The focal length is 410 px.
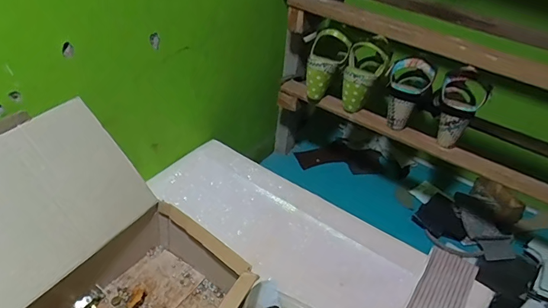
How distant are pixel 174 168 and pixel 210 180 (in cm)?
7.3

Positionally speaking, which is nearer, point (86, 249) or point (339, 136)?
point (86, 249)

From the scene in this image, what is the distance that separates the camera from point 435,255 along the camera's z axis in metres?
0.709

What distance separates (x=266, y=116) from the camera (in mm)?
1136

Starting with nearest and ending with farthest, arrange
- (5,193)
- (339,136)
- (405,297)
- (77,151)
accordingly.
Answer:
(5,193)
(77,151)
(405,297)
(339,136)

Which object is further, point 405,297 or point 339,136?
point 339,136

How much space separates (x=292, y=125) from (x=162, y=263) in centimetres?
64.3

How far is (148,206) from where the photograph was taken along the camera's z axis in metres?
0.623

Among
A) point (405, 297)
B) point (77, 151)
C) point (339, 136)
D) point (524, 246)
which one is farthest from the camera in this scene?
point (339, 136)

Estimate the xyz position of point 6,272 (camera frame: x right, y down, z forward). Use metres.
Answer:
(-0.318, 0.141, 0.484)

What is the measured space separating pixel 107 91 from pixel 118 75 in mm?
33

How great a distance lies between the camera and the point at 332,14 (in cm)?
81.5

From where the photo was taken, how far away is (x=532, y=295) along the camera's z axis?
32.15 inches

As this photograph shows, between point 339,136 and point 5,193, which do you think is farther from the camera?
point 339,136

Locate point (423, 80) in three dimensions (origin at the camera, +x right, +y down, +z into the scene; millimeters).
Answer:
(330, -163, 925)

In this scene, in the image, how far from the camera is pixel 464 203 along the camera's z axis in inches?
39.97

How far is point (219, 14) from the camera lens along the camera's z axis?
90.0 cm

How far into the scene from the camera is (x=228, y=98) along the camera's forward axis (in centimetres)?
105.6

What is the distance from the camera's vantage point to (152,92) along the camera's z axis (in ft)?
2.433

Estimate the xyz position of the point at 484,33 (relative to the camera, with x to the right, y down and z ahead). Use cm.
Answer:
(39.9, -22.7, 80.0)

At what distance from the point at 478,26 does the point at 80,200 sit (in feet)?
2.499

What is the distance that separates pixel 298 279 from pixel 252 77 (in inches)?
21.94

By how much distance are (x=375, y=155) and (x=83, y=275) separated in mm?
853
